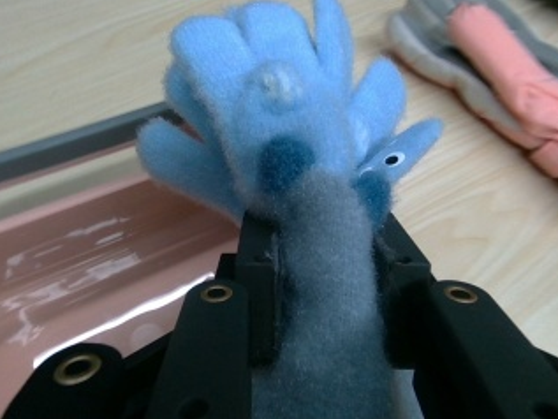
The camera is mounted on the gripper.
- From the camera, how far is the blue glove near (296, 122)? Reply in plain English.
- Roughly 92 millimeters.
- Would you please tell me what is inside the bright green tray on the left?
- The tray on the left is actually pink rather than bright green, and nothing can be seen in the visible part of it.
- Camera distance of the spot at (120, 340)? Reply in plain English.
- I'd say 184 millimeters.
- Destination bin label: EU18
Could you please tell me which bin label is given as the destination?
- Bin EU18.
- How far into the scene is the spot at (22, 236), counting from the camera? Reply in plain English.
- Somewhere near 160 millimeters.
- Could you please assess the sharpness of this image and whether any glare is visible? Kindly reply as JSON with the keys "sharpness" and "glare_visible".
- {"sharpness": "slightly soft", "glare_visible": true}
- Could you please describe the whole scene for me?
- A black gripper is holding a fuzzy blue knitted glove decorated with pompoms and a googly eye. A shiny pink tray sits on the left, and a folded grey and pink soft item lies at the upper right. Everything is set on a light wood-grain surface.
